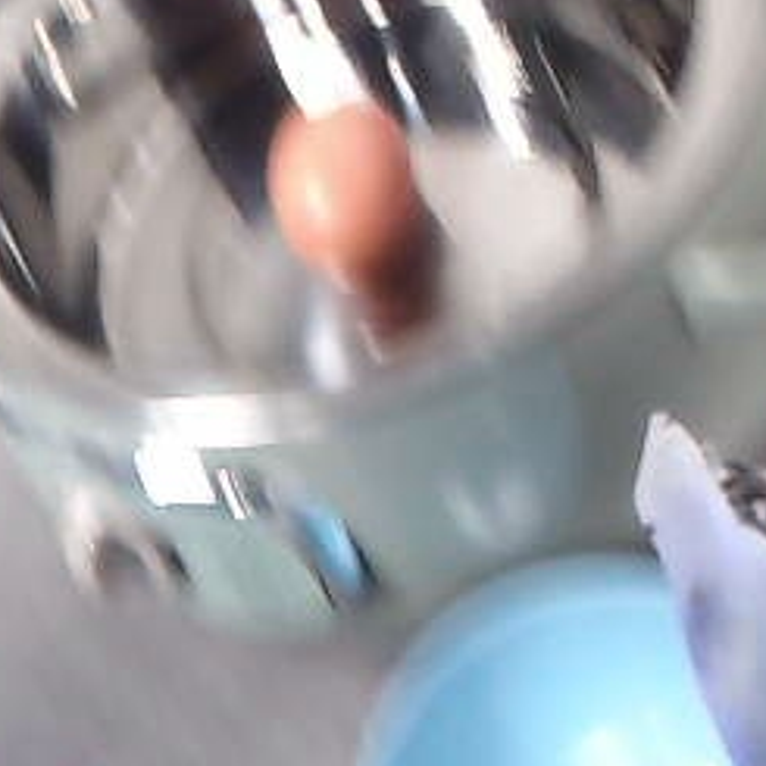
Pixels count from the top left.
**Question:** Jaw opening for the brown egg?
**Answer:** approximately 4.0 centimeters

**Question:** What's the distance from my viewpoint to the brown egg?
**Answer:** approximately 39.5 centimeters

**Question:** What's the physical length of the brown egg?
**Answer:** approximately 5.8 centimeters

